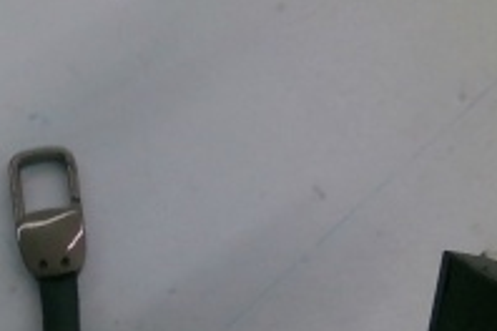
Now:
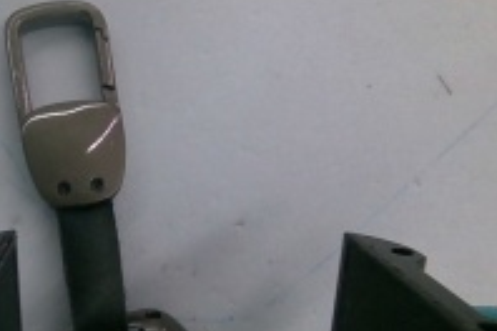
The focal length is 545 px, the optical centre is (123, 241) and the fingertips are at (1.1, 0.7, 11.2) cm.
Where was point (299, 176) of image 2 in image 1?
[215, 257]
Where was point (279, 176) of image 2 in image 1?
[200, 258]
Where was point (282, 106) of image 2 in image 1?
[200, 210]
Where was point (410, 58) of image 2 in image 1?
[292, 175]
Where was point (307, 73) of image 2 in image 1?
[217, 188]
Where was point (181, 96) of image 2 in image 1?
[128, 205]
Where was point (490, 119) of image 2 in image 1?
[357, 214]
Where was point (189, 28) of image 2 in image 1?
[133, 162]
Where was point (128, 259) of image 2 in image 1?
[88, 315]
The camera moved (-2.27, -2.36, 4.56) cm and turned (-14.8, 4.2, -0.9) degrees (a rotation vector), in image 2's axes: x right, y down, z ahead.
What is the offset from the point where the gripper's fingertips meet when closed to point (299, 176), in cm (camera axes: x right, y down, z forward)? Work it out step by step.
Match in image 1: (215, 257)
Lens distortion: small
With the camera's turn undone = (215, 257) rotated by (14.8, -4.2, 0.9) degrees = (177, 116)
Parallax in x = 177 - 299 = -122 px
Pixels from centre = 177 - 123 = 54 px
Depth = (focal length × move right - pixels from centre × move ahead) / parallax = (545 × (-2.27) - 54 × 4.56) / (-122) = (-1237.15 - 246.24) / (-122) = -1483.39 / (-122) = 12.2 cm
Right of the camera = (x - centre x) × depth / focal length = (299 - 123) × 12.2 / 545 = 3.9 cm
Down from the camera = (y - centre y) × depth / focal length = (176 - 241) × 12.2 / 545 = -1.5 cm
From the fingertips = (right, down, depth) - fingertips = (3.9, -1.5, 12.2) - (1.1, 0.7, 11.2) = (2.8, -2.2, 1.0) cm
Is that point where the fingertips would close? no
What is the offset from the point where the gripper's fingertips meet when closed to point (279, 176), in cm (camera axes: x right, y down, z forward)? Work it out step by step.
Match in image 1: (200, 258)
Lens distortion: small
With the camera's turn undone = (200, 258) rotated by (14.8, -4.2, 0.9) degrees = (162, 116)
Parallax in x = 162 - 279 = -117 px
Pixels from centre = 162 - 123 = 39 px
Depth = (focal length × move right - pixels from centre × move ahead) / parallax = (545 × (-2.27) - 39 × 4.56) / (-117) = (-1237.15 - 177.84) / (-117) = -1414.99 / (-117) = 12.1 cm
Right of the camera = (x - centre x) × depth / focal length = (279 - 123) × 12.1 / 545 = 3.5 cm
Down from the camera = (y - centre y) × depth / focal length = (176 - 241) × 12.1 / 545 = -1.4 cm
From the fingertips = (right, down, depth) - fingertips = (3.5, -1.4, 12.1) - (1.1, 0.7, 11.2) = (2.4, -2.1, 0.9) cm
Is that point where the fingertips would close? maybe
